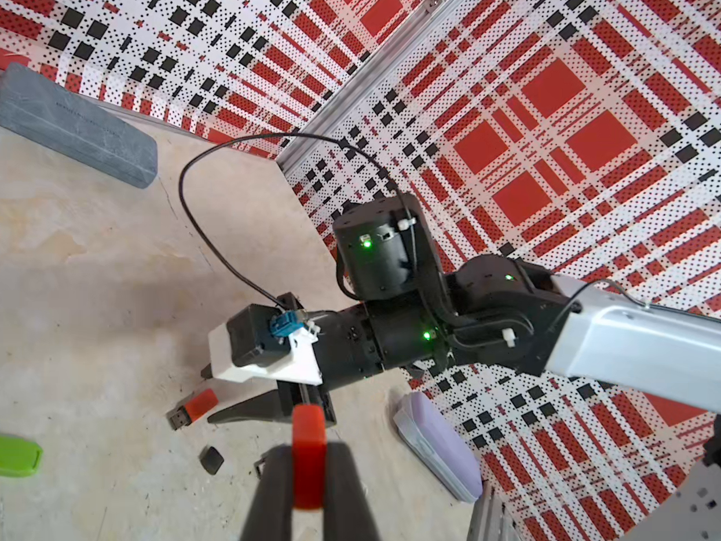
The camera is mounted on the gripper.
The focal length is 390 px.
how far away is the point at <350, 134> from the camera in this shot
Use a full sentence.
Seen from the camera, the point at <350, 134> lies at a depth of 0.848 m.
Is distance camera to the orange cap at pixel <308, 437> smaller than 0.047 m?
No
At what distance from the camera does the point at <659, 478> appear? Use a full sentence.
The point at <659, 478> has a depth from the camera of 0.709 m.
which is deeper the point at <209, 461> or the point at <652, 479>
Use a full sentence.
Ranking the point at <209, 461> and the point at <652, 479> by depth, the farther comes out as the point at <652, 479>.
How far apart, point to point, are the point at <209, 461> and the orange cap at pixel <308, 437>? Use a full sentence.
Measured in 3D, the distance from the point at <209, 461> to the orange cap at pixel <308, 437> is 0.291 m.
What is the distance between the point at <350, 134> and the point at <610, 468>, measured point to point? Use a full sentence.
The distance from the point at <350, 134> to the point at <610, 468> is 0.735 m.
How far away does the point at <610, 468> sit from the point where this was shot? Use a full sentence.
The image puts the point at <610, 468> at a depth of 0.732 m.
